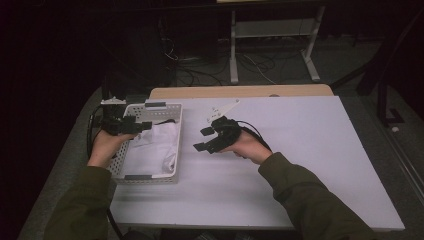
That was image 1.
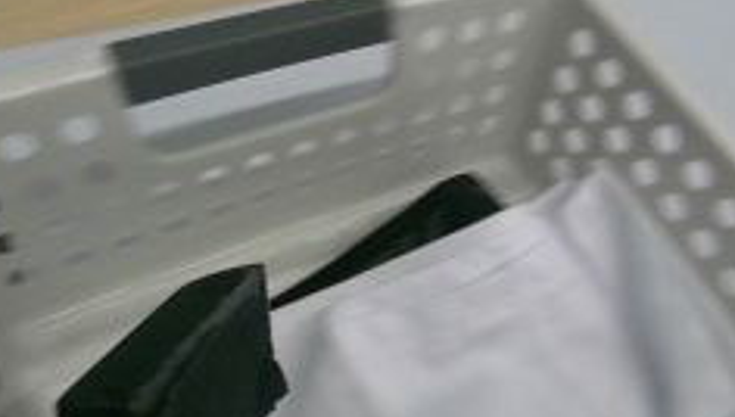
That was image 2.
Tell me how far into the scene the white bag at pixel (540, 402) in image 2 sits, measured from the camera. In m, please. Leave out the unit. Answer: 0.204
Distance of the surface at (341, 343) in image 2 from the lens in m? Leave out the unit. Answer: 0.207
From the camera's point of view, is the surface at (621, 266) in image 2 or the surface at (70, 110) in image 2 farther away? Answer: surface at (621, 266) in image 2
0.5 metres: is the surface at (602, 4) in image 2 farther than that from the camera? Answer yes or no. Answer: no
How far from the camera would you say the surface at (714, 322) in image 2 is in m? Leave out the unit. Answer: 0.197
